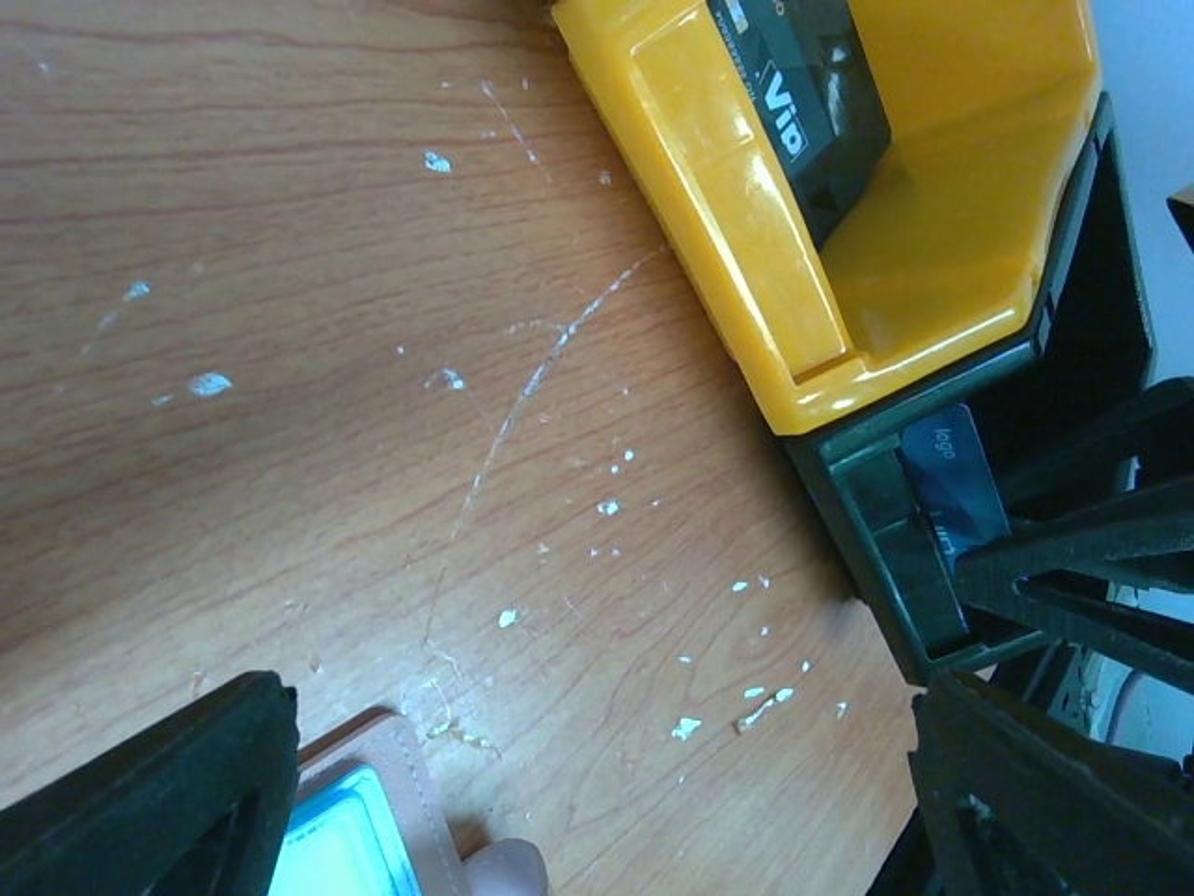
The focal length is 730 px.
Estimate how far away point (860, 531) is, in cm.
22.2
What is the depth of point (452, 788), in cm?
15.6
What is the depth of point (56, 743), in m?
0.11
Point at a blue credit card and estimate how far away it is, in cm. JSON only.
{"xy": [946, 465], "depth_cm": 21.6}
